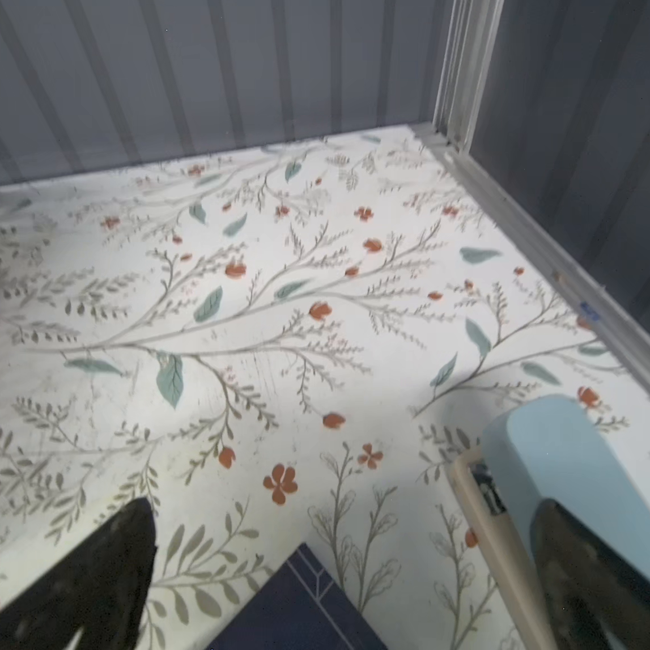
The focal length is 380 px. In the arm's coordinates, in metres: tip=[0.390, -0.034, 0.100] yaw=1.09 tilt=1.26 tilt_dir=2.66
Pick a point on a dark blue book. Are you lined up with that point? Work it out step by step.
Dark blue book: pixel (301, 613)
Where the gripper would land if it went straight down: (346, 595)
Gap right in the picture ≈ -0.017 m
Gap up in the picture ≈ -0.007 m
Picture right, in the arm's axes = (cos(yaw), sin(yaw)) = (cos(1.09), sin(1.09)) = (0.462, 0.887)
Picture up, in the arm's axes = (-sin(yaw), cos(yaw)) = (-0.887, 0.462)
Move = gap right × picture right + gap up × picture up = -0.017 × (0.462, 0.887) + (-0.007) × (-0.887, 0.462) = (-0.002, -0.018) m
Target = tip + move = (0.390, -0.034) + (-0.002, -0.018) = (0.388, -0.052) m
Distance to move = √((-0.002)² + (-0.018)²) = 0.018 m
Lined up (within 0.02 m)? 0.018 < 0.02, so yes
